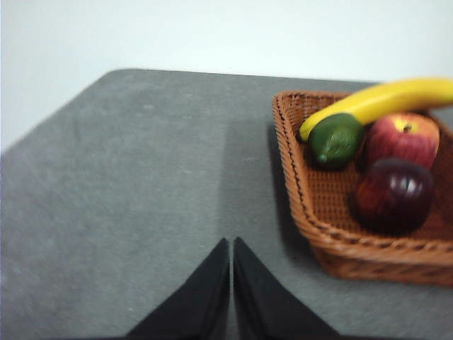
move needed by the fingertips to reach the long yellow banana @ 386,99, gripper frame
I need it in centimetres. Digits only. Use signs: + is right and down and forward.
+18.6, -1.4, +29.2
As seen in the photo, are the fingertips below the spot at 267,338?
no
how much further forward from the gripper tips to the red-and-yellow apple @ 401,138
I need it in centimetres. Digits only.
20.0
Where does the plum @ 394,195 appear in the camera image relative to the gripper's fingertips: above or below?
above
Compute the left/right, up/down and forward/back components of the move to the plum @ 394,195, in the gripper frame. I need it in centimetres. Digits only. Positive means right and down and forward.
+12.9, +3.8, +13.0
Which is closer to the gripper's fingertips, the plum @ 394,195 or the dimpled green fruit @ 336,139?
plum
